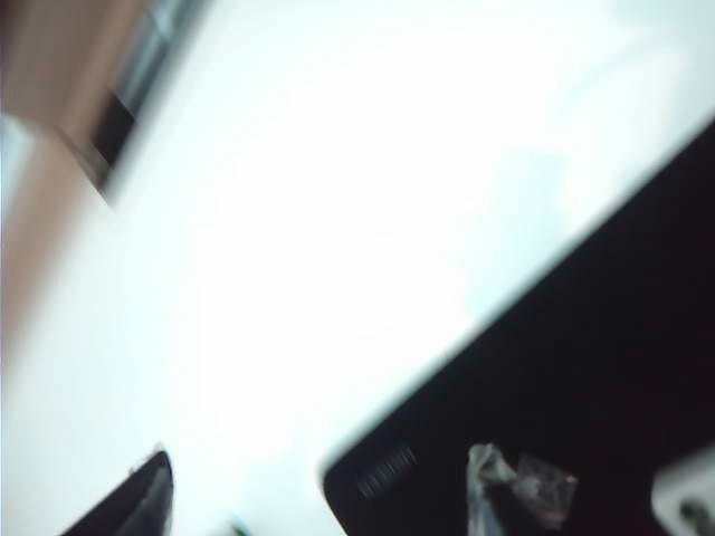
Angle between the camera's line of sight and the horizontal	55°
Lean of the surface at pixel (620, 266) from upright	89°
